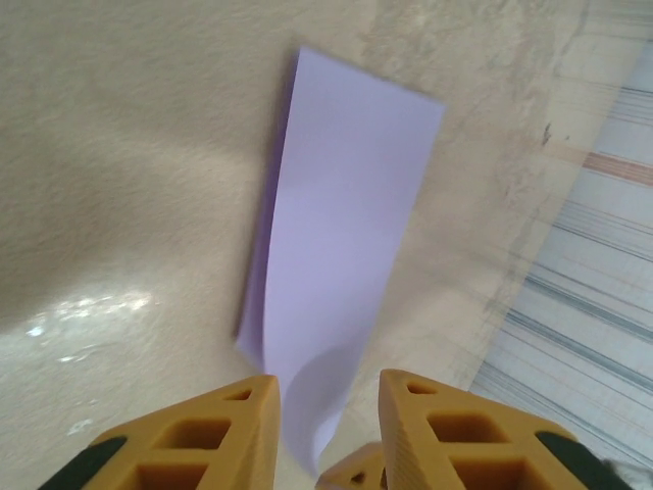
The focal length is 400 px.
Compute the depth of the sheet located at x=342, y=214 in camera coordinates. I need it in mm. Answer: 157 millimetres, roughly.
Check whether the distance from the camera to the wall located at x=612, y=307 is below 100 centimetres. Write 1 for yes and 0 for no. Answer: 1
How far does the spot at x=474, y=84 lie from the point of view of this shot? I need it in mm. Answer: Maybe 200 millimetres.
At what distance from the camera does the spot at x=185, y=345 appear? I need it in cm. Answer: Around 12.4 centimetres.
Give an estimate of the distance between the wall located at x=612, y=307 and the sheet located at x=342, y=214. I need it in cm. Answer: Somewhere around 67.9 centimetres.
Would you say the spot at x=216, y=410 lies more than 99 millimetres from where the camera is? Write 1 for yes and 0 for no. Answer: 0
